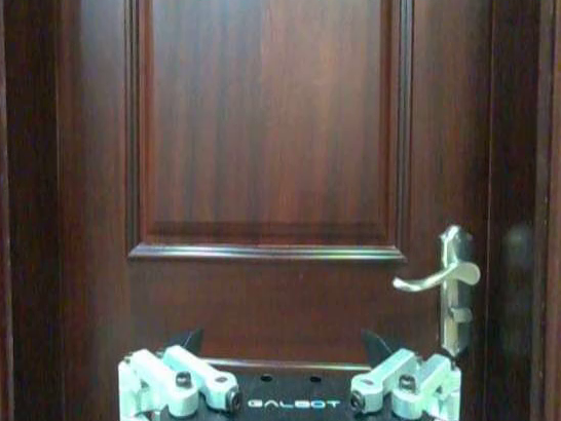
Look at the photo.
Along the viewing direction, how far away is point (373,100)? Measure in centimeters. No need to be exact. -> Looks like 51 centimetres.
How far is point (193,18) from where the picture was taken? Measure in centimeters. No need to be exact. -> Estimated at 53 centimetres.
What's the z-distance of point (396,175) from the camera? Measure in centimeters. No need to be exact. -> Looks like 51 centimetres.
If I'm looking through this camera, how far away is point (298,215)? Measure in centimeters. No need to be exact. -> The depth is 52 centimetres.
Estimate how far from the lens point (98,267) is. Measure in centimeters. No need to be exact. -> It's roughly 53 centimetres from the lens.
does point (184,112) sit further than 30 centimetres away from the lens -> yes
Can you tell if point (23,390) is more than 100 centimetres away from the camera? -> no
